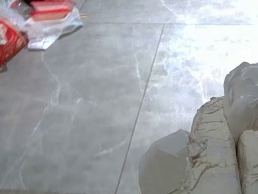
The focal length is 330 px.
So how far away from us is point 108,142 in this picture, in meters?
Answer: 0.995 m
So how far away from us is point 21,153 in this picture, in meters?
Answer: 1.033 m
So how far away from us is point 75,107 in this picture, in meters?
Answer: 1.135 m
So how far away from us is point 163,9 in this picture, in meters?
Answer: 1.491 m
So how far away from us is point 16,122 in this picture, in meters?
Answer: 1.134 m
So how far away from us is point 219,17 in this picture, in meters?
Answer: 1.380 m
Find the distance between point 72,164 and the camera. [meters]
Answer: 0.965 m
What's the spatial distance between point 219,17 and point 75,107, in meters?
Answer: 0.710 m
